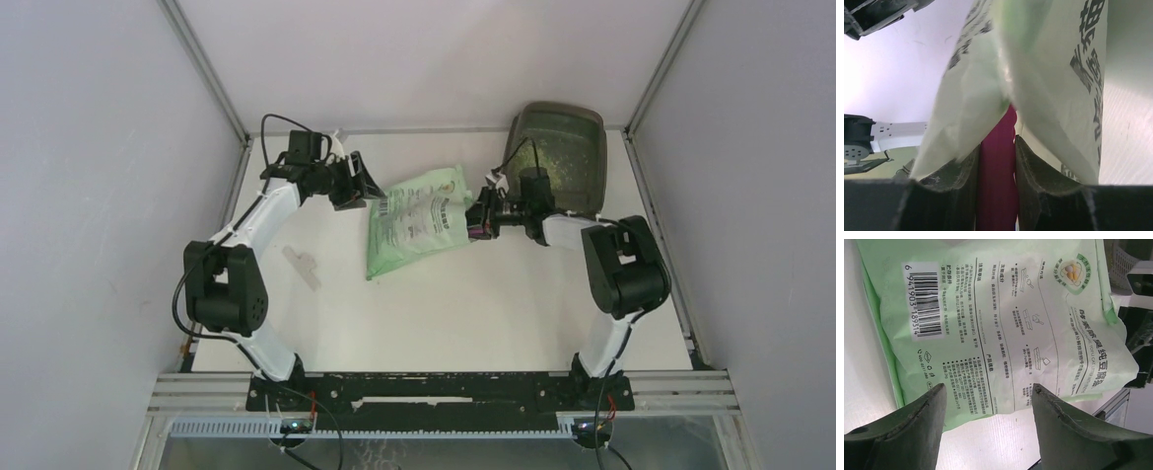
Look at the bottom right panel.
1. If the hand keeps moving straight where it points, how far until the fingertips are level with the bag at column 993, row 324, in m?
0.10 metres.
